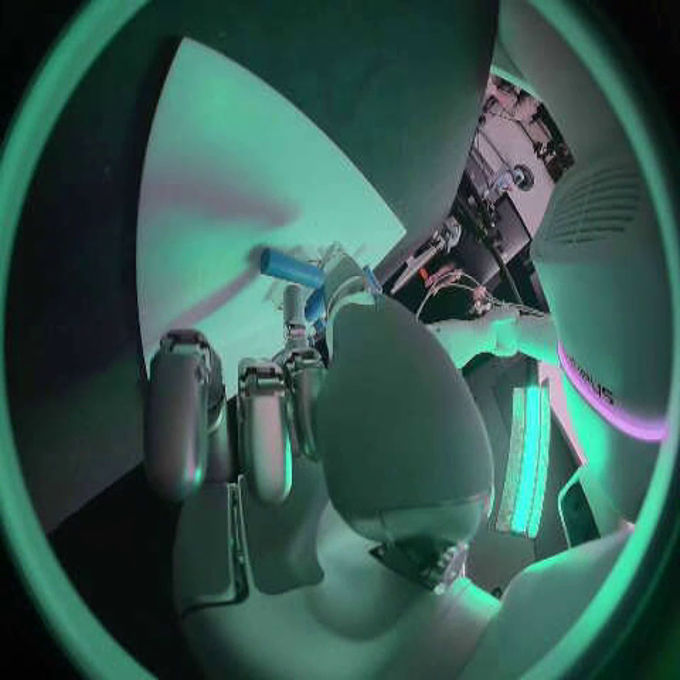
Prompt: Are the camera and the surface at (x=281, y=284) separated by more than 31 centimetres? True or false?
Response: false

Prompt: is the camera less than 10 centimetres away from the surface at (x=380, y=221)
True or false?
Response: false

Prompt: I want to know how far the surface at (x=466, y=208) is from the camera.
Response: 50.4 centimetres

